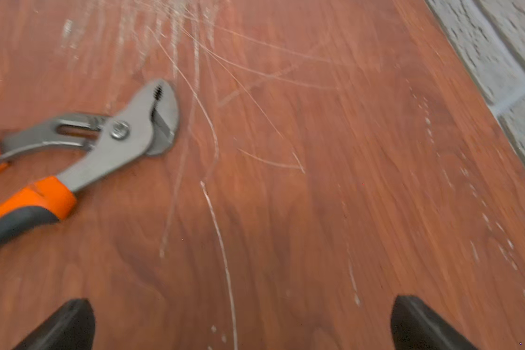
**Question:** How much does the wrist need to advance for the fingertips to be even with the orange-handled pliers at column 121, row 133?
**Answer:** Around 0.086m

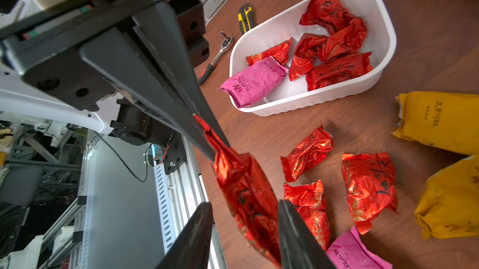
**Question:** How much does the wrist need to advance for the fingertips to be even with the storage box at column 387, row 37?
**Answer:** Around 0.203m

